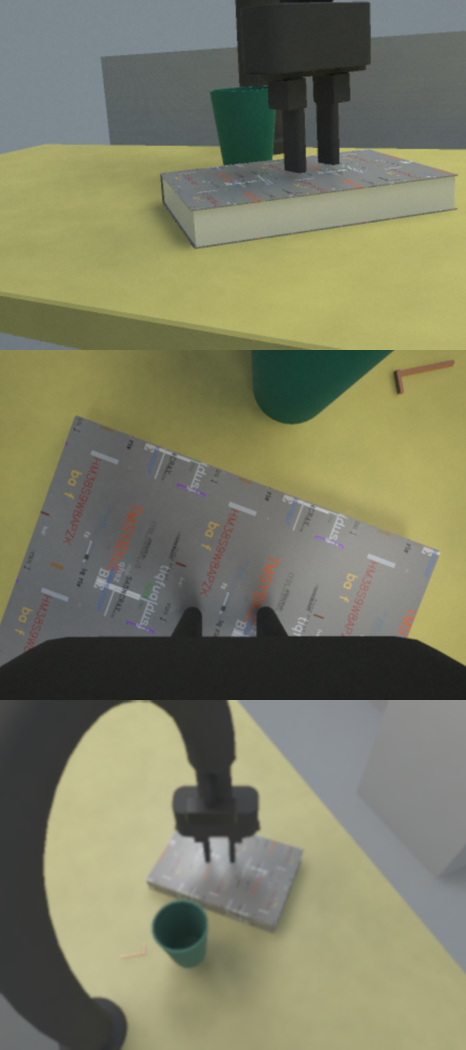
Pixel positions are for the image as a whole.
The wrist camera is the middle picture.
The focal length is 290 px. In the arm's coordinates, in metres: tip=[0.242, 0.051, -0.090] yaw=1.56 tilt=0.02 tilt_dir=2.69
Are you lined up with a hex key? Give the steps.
Hex key: pixel (417, 370)
Spot straight below the gripper: (229, 623)
Offset right in the image ≈ 0.126 m
Offset up in the image ≈ 0.160 m
Image right, in the arm's axes = (cos(yaw), sin(yaw)) = (cos(1.56), sin(1.56)) = (0.011, 1.000)
Image up, in the arm's axes = (-sin(yaw), cos(yaw)) = (-1.000, 0.011)
Move = offset right × image right + offset up × image up = 0.126 × (0.011, 1.000) + 0.160 × (-1.000, 0.011) = (-0.159, 0.128) m
Goal = tip + move = (0.242, 0.051) + (-0.159, 0.128) = (0.083, 0.179) m
Distance to move = √((-0.159)² + 0.128²) = 0.204 m
Lined up (within 0.02 m)? 0.204 ≥ 0.02, so no
